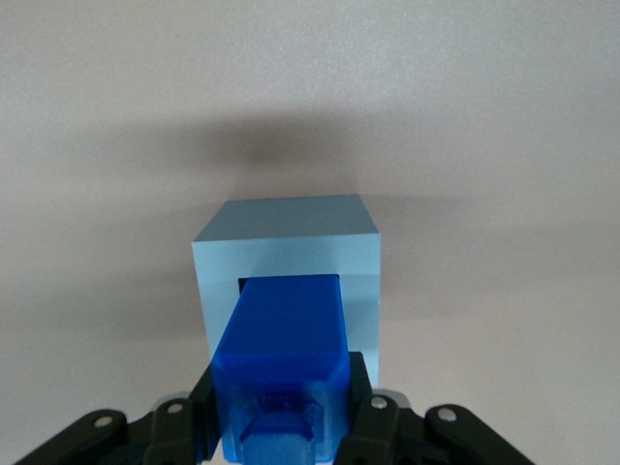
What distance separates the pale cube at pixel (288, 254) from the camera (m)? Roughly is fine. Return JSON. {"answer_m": 0.18}
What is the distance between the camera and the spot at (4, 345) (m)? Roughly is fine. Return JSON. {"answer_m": 0.29}
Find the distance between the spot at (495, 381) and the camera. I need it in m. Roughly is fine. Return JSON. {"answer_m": 0.31}
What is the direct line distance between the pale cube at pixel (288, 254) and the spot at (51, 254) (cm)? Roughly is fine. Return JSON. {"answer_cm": 19}
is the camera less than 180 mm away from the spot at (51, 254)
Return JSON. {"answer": false}
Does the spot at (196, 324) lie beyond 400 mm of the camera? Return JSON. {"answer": false}
